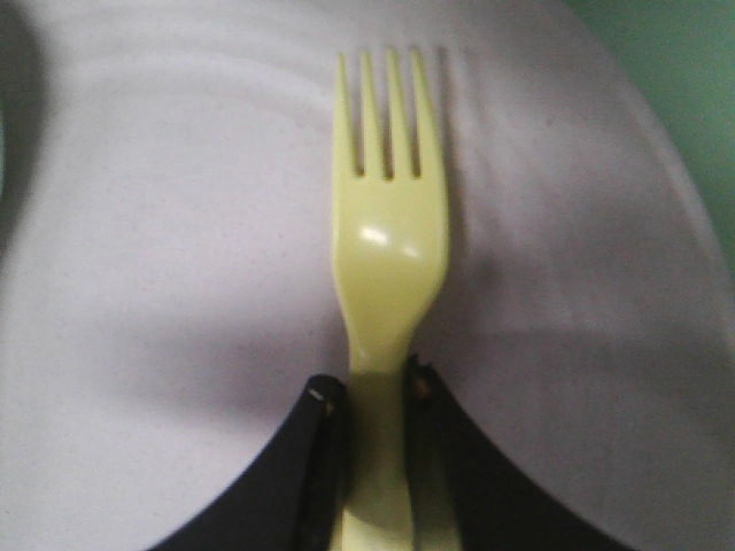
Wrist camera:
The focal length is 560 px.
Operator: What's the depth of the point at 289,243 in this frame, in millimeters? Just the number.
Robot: 128
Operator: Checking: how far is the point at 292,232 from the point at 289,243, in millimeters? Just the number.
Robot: 3
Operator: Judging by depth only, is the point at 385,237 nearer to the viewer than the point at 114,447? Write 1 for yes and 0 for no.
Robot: 1
